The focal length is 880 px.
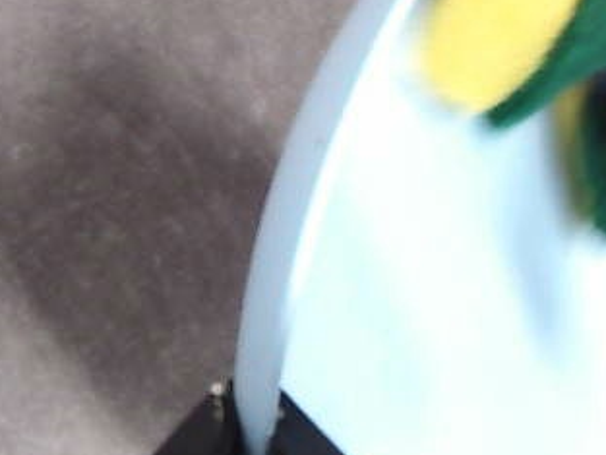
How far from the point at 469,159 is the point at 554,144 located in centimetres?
2.6

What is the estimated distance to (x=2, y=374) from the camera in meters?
0.236

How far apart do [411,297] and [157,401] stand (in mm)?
116

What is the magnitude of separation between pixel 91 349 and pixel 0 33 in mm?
93

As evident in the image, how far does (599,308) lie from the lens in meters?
0.204

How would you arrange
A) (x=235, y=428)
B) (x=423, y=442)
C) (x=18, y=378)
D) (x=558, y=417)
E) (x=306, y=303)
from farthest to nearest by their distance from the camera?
(x=18, y=378) → (x=558, y=417) → (x=423, y=442) → (x=306, y=303) → (x=235, y=428)

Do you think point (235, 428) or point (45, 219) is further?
point (45, 219)

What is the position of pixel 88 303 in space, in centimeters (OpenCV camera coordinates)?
(-6.1, 2.2, 24.7)

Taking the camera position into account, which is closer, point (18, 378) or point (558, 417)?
point (558, 417)

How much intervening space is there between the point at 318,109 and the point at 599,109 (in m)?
0.078

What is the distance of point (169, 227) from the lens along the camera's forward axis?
10.22 inches

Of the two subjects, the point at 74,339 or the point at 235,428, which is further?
the point at 74,339

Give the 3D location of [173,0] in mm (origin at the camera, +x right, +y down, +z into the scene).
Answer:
(-40, -70, 270)

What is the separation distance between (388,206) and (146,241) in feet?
0.397

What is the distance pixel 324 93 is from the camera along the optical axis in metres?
0.128

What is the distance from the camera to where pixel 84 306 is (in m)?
0.246

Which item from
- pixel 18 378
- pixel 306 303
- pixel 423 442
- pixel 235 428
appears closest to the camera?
pixel 235 428

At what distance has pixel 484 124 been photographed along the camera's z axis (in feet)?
0.538

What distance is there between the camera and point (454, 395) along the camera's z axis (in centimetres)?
16.9

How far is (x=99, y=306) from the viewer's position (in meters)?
0.248

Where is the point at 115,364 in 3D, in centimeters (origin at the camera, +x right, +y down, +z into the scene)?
(-5.4, 3.9, 24.7)

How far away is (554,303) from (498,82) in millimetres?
59

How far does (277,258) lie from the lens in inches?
4.57
